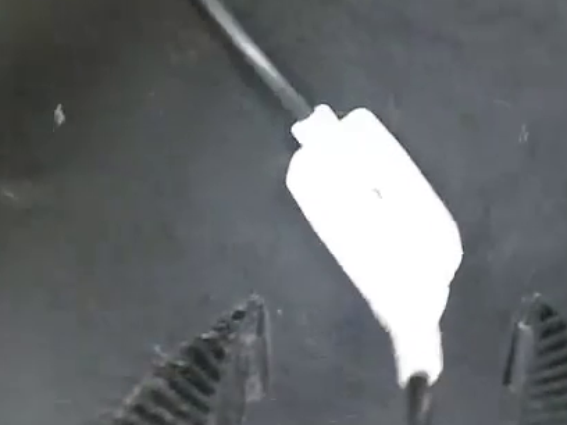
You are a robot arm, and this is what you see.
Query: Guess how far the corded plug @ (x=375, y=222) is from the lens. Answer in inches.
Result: Approximately 7.2 in.
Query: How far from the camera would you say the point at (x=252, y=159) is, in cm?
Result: Approximately 18.3 cm.
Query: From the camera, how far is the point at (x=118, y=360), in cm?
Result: Approximately 21.4 cm.
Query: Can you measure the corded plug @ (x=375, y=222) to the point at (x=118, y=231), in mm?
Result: Approximately 78 mm.
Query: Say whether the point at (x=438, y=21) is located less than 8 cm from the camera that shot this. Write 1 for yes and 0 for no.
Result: 0
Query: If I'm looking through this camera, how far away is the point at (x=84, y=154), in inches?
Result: Approximately 7.3 in.
